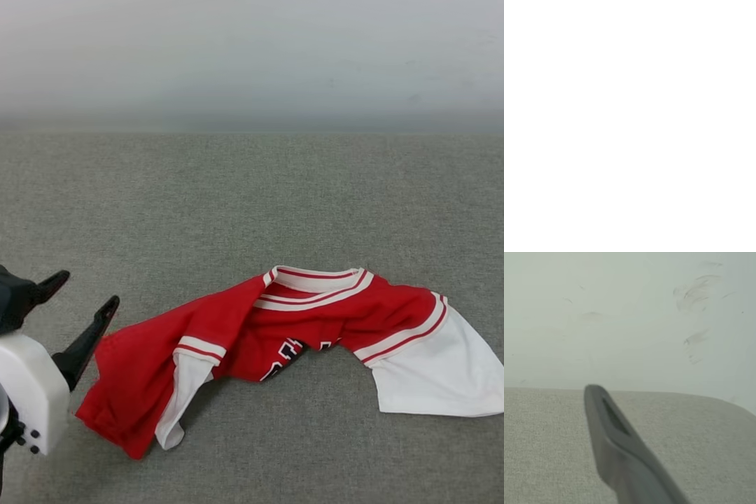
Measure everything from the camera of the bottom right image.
Length of the straight line joining the surface at (576, 305) and the surface at (600, 320) in m? Use a full sentence.
The vector from the surface at (576, 305) to the surface at (600, 320) has a length of 0.059 m.

Is the surface at (727, 387) further away from the camera than the surface at (541, 486)? Yes or no?
yes

is the surface at (576, 305) further away than 0.9 m from cam
Yes or no?
no

i need the depth for the surface at (600, 320)
I need it in m. Use a full sentence.
The depth of the surface at (600, 320) is 0.639 m.

